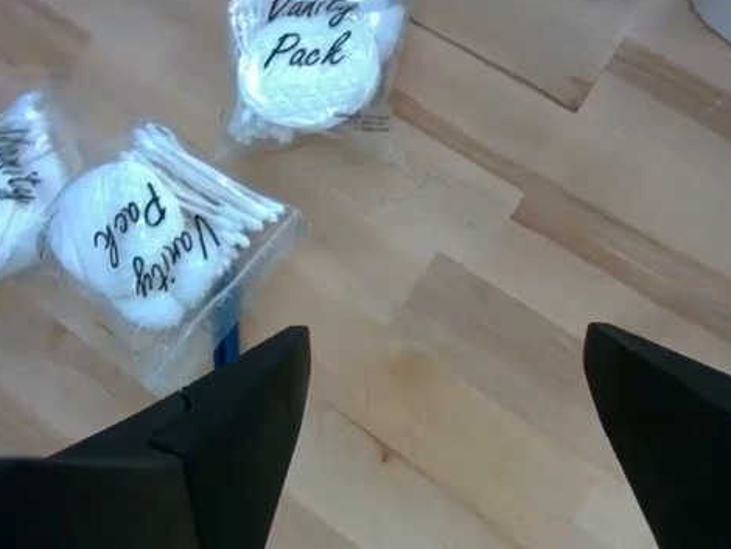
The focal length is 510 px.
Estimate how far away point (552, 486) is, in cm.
22.6
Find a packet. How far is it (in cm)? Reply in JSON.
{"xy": [314, 36], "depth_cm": 22.3}
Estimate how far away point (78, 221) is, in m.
0.221
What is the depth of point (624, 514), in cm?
22.2
